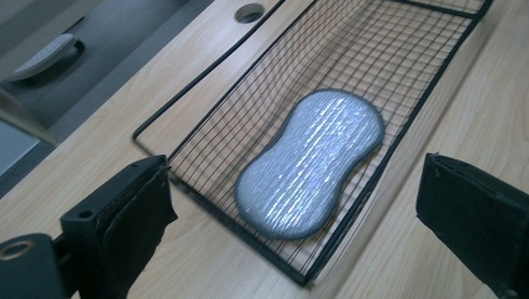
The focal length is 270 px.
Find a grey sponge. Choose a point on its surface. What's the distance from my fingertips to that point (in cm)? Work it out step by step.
Where the fingertips would meet: at (287, 167), depth ≈ 11.4 cm
Grey sponge: at (312, 161), depth ≈ 25.9 cm
Forward = object depth − fingertip depth = 25.9 − 11.4 = 14.5 cm
Right of the fingertips ≈ 3.6 cm
Down from the fingertips ≈ 0.4 cm
Distance = √(forward² + right² + down²) = √(14.5² + 3.6² + 0.4²) = 14.9 cm
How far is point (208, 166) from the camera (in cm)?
30.6
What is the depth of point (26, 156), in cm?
118.6
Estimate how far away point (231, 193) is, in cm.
28.3
